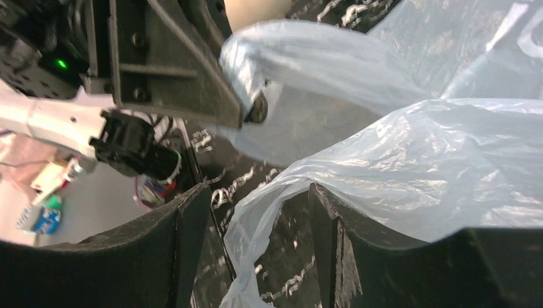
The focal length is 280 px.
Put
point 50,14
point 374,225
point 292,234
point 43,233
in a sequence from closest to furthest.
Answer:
point 374,225, point 50,14, point 292,234, point 43,233

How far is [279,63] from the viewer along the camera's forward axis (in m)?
0.140

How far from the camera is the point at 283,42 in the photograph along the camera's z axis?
13.8cm

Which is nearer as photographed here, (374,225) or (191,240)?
(374,225)

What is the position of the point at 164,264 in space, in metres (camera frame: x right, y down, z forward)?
(-0.034, 0.034, 0.087)

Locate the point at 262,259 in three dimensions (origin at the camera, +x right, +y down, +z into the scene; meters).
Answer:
(-0.011, 0.126, 0.342)

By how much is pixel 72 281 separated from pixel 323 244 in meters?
0.085

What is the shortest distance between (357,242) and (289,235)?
274 millimetres

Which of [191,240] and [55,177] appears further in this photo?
[55,177]

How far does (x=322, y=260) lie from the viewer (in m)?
0.115

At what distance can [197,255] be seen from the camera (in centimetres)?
12.7

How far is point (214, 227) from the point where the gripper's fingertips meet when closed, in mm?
286

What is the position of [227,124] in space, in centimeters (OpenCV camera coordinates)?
(-2.1, -1.6, 13.4)

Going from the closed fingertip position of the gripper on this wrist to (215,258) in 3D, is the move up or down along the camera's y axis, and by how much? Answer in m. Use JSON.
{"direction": "down", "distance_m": 0.124}

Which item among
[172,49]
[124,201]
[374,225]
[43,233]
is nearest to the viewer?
[374,225]

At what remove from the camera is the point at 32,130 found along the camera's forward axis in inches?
14.71

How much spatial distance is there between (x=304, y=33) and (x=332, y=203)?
0.086m

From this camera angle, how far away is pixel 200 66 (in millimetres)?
135

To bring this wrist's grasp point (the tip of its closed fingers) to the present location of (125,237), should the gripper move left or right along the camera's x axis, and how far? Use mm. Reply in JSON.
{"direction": "left", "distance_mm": 33}

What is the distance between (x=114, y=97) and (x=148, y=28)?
0.144 ft

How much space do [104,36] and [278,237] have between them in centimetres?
27.0

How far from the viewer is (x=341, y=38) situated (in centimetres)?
14.6

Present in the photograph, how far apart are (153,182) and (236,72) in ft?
1.529

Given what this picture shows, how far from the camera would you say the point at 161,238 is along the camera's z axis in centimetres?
8.5

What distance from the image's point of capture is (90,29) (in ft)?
0.510

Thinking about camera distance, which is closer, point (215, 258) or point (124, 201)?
point (215, 258)

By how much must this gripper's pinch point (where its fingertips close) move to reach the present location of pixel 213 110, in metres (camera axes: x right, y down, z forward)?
(-0.021, -0.040, -0.012)
